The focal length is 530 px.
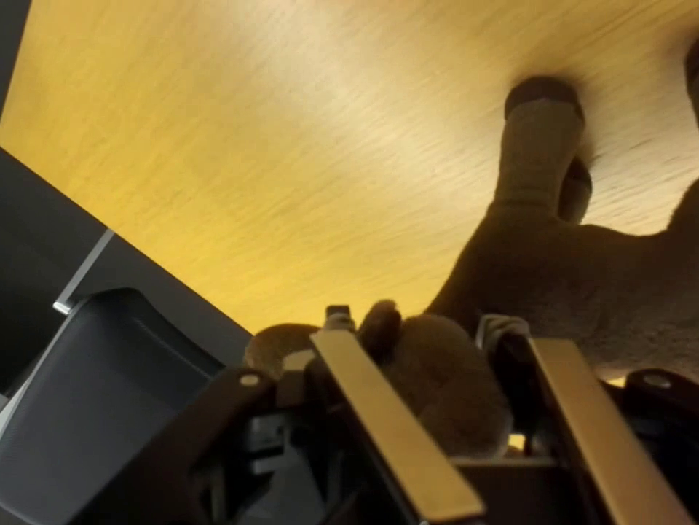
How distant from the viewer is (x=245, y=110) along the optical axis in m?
0.299

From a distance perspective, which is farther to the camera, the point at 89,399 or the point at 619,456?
the point at 89,399

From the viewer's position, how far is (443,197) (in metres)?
0.307

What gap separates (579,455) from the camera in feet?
0.299

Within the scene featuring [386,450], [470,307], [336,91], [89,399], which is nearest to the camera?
[386,450]

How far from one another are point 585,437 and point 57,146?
39.5 centimetres

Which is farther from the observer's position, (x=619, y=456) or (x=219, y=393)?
(x=219, y=393)

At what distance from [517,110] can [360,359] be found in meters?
0.163

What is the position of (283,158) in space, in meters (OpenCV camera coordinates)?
(-0.040, -0.062, 0.319)

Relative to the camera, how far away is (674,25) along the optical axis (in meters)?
0.211

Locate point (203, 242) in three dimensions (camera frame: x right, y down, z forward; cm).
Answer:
(-11.4, -1.6, 41.1)

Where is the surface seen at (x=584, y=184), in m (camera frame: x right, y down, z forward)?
(0.113, -0.038, 0.267)

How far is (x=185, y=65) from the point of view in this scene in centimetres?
28.8

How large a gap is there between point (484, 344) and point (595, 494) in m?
0.082

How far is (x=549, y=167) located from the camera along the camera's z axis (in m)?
0.214

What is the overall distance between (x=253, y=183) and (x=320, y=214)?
4.8cm

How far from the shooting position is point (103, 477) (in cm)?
67.0

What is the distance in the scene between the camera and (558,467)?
3.83 inches

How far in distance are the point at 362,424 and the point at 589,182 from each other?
8.63 inches

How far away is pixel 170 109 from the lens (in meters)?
0.314

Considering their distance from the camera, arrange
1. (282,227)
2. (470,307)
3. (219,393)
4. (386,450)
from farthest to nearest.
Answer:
(282,227) → (470,307) → (219,393) → (386,450)

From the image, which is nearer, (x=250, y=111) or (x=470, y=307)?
(x=470, y=307)

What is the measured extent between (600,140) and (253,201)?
0.683 feet
